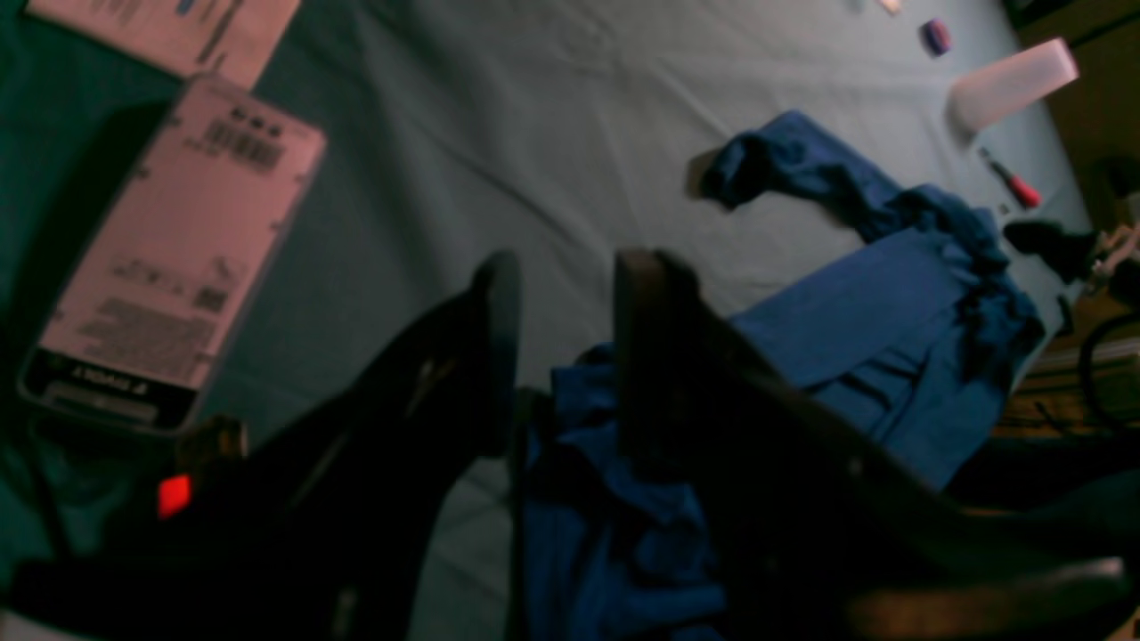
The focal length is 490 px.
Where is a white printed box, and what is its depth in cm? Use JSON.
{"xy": [180, 258], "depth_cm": 16.3}
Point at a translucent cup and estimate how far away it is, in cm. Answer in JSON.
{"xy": [1010, 83], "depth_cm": 61.9}
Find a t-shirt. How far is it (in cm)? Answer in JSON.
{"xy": [891, 329], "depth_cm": 42.8}
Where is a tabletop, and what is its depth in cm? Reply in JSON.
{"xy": [536, 133], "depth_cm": 28.0}
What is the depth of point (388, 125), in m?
0.233
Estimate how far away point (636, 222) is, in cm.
30.5
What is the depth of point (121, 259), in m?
0.155
